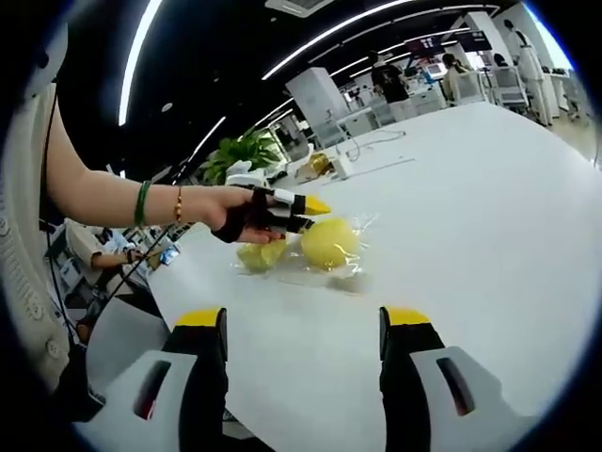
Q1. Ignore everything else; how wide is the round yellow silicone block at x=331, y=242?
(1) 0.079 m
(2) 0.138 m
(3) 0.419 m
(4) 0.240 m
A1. 1

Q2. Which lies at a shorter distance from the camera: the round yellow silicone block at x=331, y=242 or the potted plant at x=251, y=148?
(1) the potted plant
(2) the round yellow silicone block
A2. 2

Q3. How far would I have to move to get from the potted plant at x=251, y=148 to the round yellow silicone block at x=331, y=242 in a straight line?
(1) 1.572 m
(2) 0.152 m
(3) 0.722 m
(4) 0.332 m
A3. 3

